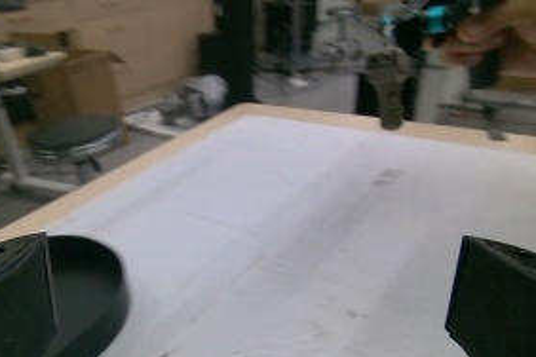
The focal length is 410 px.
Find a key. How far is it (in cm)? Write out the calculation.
Position in the image: (388, 69)
Edge pixels: (382, 49), (403, 114)
Apparent span = sqrt((403 - 382)**2 + (114 - 49)**2) = 68 px
True span ~ 4.6 cm
Distance = focal length * true span / apparent span = 410 * 4.6 / 68 = 27.7 cm
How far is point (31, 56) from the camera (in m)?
1.586
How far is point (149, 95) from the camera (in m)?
3.206
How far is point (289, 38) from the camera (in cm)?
365.0
